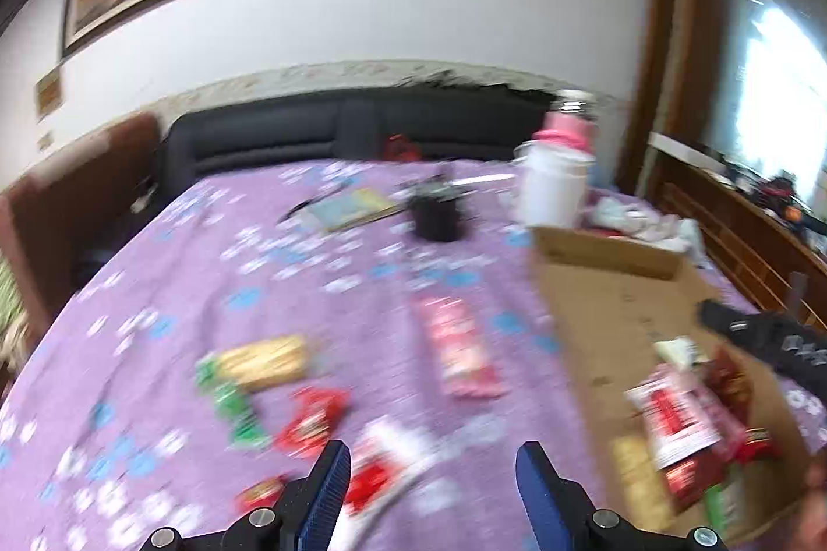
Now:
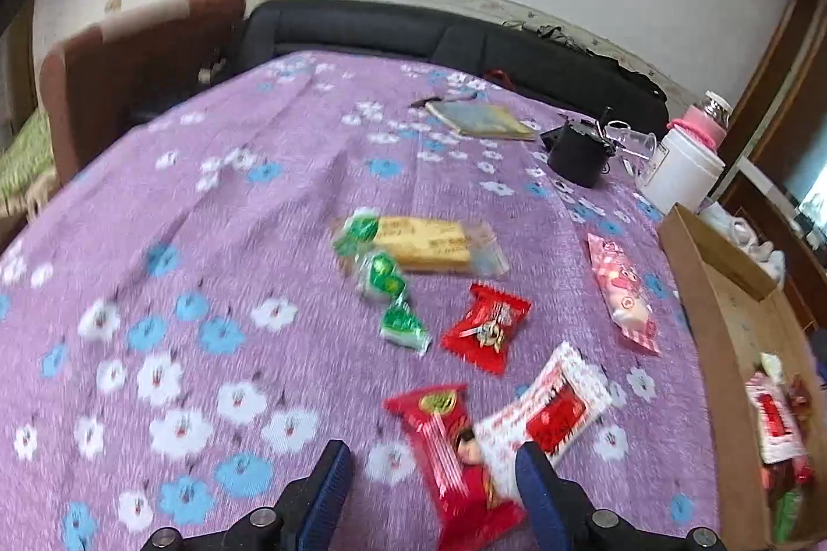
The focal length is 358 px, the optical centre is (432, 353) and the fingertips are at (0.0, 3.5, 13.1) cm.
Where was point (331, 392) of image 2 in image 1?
[206, 492]
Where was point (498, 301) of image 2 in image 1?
[321, 397]
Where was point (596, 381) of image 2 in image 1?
[419, 442]
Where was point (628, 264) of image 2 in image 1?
[463, 316]
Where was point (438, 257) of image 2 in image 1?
[271, 375]
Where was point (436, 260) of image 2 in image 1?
[271, 377]
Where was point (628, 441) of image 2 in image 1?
[460, 490]
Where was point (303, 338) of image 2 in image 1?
[188, 458]
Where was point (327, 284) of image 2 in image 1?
[201, 415]
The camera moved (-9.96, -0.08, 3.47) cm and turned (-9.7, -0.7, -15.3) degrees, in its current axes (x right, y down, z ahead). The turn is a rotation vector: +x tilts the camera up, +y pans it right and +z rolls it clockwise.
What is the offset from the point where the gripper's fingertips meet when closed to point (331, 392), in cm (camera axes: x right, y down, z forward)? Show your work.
Same point in image 1: (206, 492)
Lens distortion: too large to triangulate
Depth by eye ≈ 13.9 cm
Right of the camera ≈ -4.1 cm
Down from the camera ≈ 1.6 cm
Offset = (right, down, depth) - fingertips = (-4.1, 1.6, 13.9) - (0.0, 3.5, 13.1) = (-4.1, -1.9, 0.8) cm
Between the fingers? maybe
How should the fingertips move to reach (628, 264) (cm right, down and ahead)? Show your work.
Same point in image 1: (463, 316)
Lens distortion: too large to triangulate
Depth by eye ≈ 21.4 cm
Right of the camera ≈ 13.4 cm
Down from the camera ≈ -6.1 cm
Offset = (right, down, depth) - fingertips = (13.4, -6.1, 21.4) - (0.0, 3.5, 13.1) = (13.4, -9.6, 8.3) cm
Between the fingers? no
